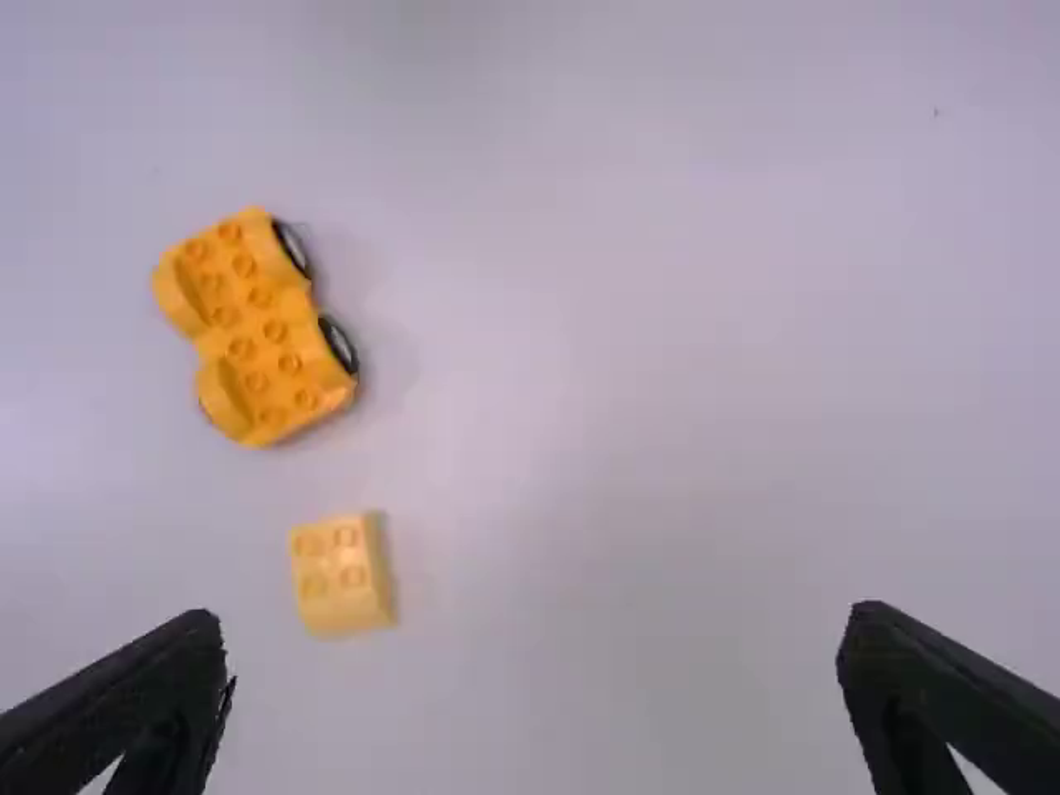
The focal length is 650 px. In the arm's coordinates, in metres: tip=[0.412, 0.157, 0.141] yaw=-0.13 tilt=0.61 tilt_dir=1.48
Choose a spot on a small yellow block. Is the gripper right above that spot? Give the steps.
Small yellow block: pixel (343, 595)
Going straight down, the gripper lands at: (553, 556)
Error right in the image ≈ -0.081 m
Error up in the image ≈ -0.013 m
Image right, in the arm's axes = (cos(yaw), sin(yaw)) = (cos(-0.13), sin(-0.13)) = (0.992, -0.130)
Image up, in the arm's axes = (-sin(yaw), cos(yaw)) = (0.130, 0.992)
Move = error right × image right + error up × image up = -0.081 × (0.992, -0.130) + (-0.013) × (0.130, 0.992) = (-0.082, -0.002) m
Goal = tip + move = (0.412, 0.157) + (-0.082, -0.002) = (0.330, 0.155) m
Length of the move = √((-0.082)² + (-0.002)²) = 0.082 m
Lined up (within 0.02 m)? 0.082 ≥ 0.02, so no
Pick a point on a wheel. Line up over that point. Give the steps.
Wheel: pixel (333, 332)
Going straight down, the gripper lands at: (553, 556)
Error right in the image ≈ -0.089 m
Error up in the image ≈ 0.093 m
Image right, in the arm's axes = (cos(yaw), sin(yaw)) = (cos(-0.13), sin(-0.13)) = (0.992, -0.130)
Image up, in the arm's axes = (-sin(yaw), cos(yaw)) = (0.130, 0.992)
Move = error right × image right + error up × image up = -0.089 × (0.992, -0.130) + 0.093 × (0.130, 0.992) = (-0.076, 0.104) m
Goal = tip + move = (0.412, 0.157) + (-0.076, 0.104) = (0.336, 0.261) m
Length of the move = √((-0.076)² + 0.104²) = 0.129 m
Lined up before the move (within 0.02 m)? 0.129 ≥ 0.02, so no
